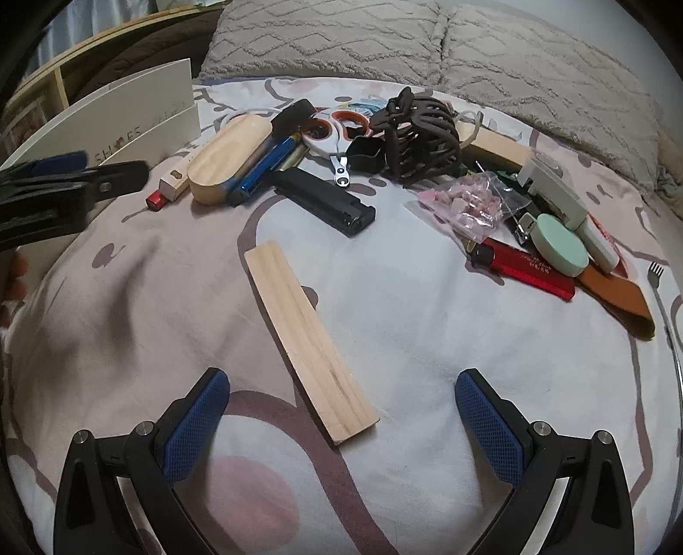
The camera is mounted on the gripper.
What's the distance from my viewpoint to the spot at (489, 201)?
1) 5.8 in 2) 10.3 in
1) 5.8 in
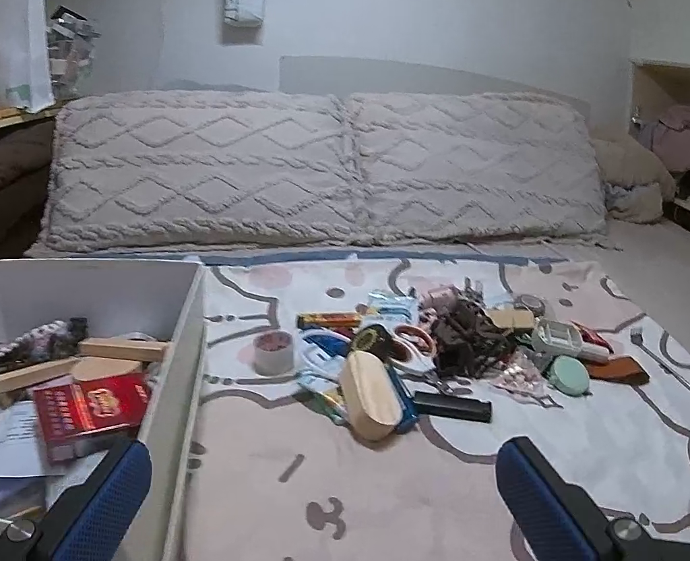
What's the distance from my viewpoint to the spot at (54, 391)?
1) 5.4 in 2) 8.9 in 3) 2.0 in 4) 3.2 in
2) 8.9 in
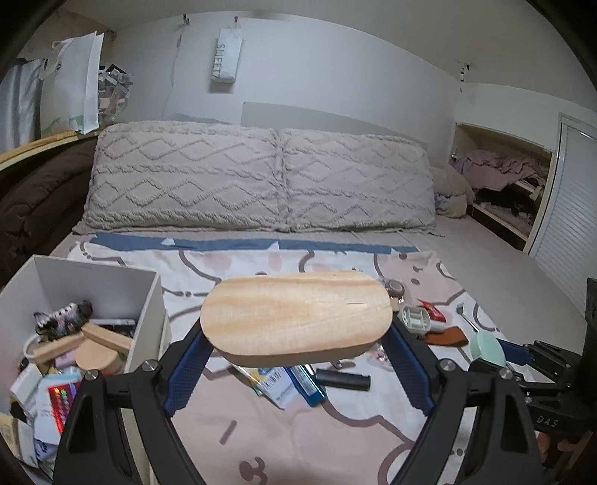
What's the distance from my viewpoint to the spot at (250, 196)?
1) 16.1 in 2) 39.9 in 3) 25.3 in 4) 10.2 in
3) 25.3 in
